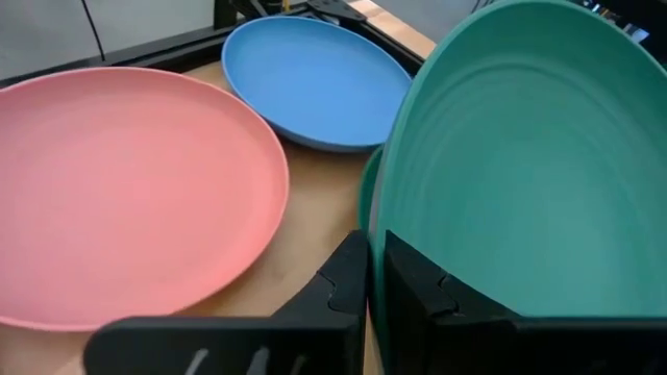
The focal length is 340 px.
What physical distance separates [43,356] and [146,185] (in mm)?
111

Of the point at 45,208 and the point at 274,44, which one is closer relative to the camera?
the point at 45,208

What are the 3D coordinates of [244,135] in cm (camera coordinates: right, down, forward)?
(-7.3, -4.4, 26.7)

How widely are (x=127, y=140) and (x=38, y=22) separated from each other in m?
1.630

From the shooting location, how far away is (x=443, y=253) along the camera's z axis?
139mm

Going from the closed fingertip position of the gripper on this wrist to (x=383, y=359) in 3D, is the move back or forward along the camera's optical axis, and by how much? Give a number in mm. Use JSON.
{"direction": "back", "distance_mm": 23}

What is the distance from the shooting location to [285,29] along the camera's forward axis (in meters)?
0.376

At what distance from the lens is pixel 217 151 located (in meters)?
0.269

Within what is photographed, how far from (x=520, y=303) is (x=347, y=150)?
17.6 centimetres

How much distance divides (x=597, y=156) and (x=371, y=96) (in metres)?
0.236

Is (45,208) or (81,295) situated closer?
(81,295)

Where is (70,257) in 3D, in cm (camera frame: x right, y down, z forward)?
(-15.3, 3.8, 19.2)

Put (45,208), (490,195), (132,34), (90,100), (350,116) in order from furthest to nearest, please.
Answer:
(132,34) → (350,116) → (90,100) → (45,208) → (490,195)

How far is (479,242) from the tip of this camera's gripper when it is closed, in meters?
0.064

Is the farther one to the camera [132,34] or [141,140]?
[132,34]

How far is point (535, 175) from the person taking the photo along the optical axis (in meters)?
0.159

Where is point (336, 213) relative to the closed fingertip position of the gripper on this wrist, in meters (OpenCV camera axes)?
(-0.010, -0.002, 0.160)

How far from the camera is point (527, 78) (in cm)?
15.6

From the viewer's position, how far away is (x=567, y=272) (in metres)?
0.158

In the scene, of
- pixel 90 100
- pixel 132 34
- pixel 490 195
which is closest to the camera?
pixel 490 195

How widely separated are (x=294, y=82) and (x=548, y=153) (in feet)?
0.830

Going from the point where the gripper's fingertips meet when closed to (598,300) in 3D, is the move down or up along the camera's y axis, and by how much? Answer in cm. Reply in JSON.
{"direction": "down", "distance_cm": 3.2}

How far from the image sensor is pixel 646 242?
0.166 meters

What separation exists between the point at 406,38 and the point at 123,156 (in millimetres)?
430

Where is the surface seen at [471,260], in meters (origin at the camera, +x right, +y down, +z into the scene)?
(0.058, 0.030, 0.144)

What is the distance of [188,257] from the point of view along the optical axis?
21.3cm

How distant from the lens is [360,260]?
0.081m
